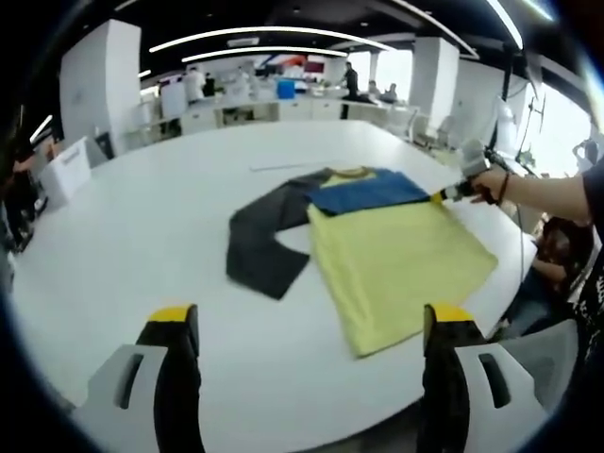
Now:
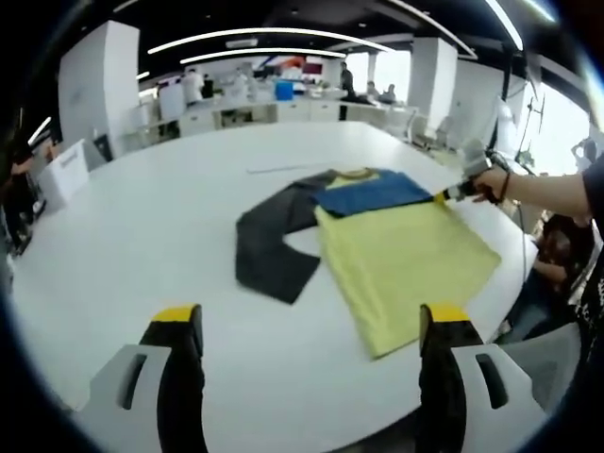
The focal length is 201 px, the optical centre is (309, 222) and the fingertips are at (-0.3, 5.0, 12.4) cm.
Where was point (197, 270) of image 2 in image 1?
[191, 267]
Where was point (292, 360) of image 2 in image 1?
[280, 357]
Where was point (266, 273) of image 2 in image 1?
[256, 270]
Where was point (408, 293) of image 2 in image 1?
[401, 292]
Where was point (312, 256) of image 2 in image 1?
[302, 253]
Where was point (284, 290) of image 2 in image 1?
[273, 286]
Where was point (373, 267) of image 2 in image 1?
[364, 266]
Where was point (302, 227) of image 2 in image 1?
[294, 225]
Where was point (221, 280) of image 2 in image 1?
[212, 277]
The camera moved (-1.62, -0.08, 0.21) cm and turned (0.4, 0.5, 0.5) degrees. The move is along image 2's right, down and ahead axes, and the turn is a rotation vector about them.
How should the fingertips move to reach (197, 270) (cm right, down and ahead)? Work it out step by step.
Match in image 1: (191, 267)
Lens distortion: too large to triangulate
Depth ≈ 26.0 cm
Right of the camera ≈ -16.7 cm
Down from the camera ≈ 7.1 cm
From the fingertips = (right, down, depth) − fingertips = (-16.7, 7.1, 26.0) − (-0.3, 5.0, 12.4) = (-16.4, 2.1, 13.6) cm
Between the fingers? no
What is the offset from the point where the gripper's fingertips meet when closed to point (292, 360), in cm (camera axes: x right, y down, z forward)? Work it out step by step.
Match in image 1: (280, 357)
Lens distortion: too large to triangulate
Depth ≈ 17.8 cm
Right of the camera ≈ -1.9 cm
Down from the camera ≈ 14.8 cm
From the fingertips = (right, down, depth) − fingertips = (-1.9, 14.8, 17.8) − (-0.3, 5.0, 12.4) = (-1.6, 9.8, 5.4) cm
Between the fingers? no
